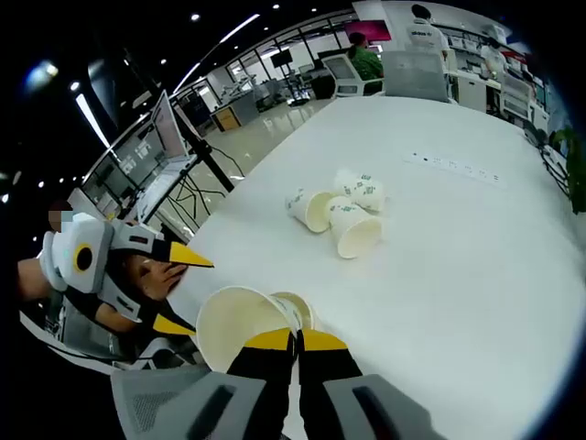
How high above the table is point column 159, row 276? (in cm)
4.5 centimeters.
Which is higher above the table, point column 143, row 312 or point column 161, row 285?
Point column 143, row 312.
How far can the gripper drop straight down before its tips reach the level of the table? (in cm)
14.1 centimeters.
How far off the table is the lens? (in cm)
27.1 centimeters.
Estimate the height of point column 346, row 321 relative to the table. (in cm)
0.0 centimeters.
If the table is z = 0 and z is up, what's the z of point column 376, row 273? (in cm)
0.0 centimeters.
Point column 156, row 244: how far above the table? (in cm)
19.6 centimeters.
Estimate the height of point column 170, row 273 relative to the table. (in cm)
2.7 centimeters.
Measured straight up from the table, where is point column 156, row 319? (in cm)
15.9 centimeters.
